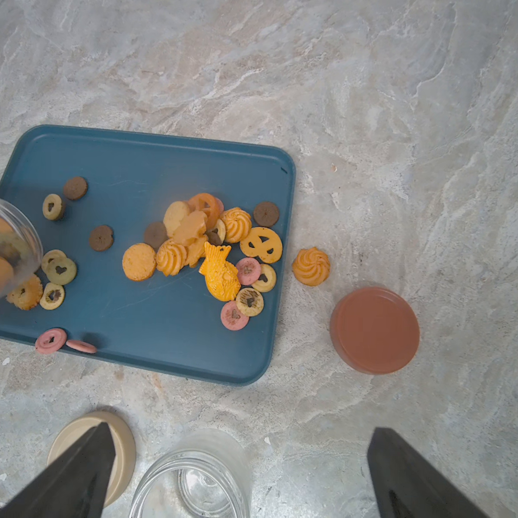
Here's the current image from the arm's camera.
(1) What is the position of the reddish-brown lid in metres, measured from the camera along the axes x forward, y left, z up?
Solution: (0.293, -0.137, -0.049)
